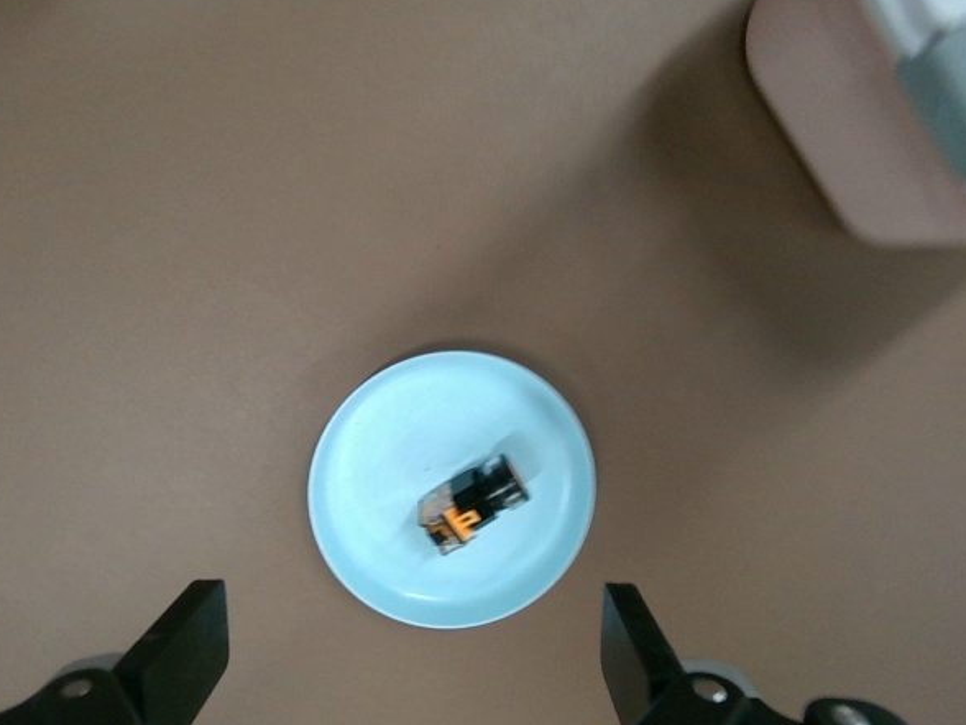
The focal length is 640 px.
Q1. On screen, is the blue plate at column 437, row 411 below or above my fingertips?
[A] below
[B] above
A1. B

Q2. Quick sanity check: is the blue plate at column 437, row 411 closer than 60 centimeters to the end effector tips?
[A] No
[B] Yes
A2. B

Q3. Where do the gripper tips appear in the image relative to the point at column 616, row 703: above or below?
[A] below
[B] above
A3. B

